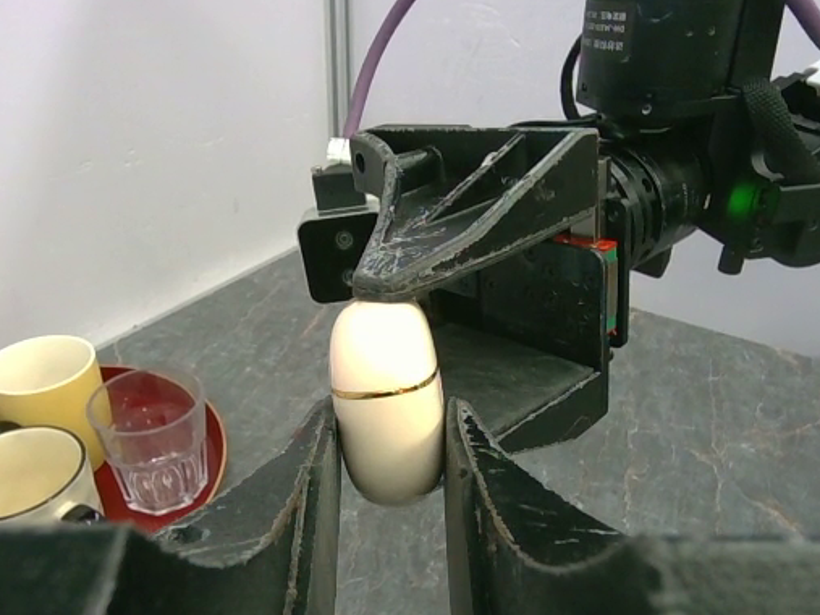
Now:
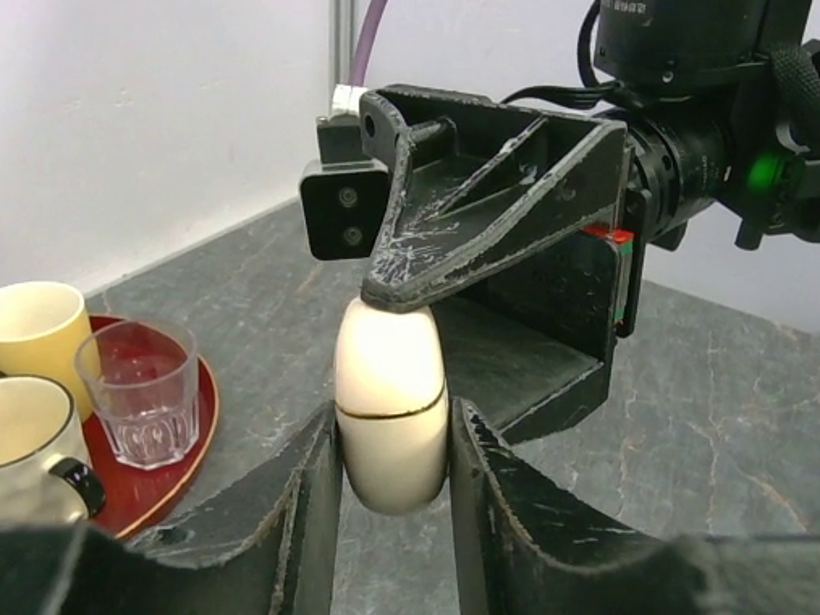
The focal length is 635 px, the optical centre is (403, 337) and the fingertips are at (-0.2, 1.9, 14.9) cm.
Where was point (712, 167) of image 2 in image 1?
[692, 195]
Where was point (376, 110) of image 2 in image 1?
[365, 146]
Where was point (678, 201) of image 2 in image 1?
[661, 226]
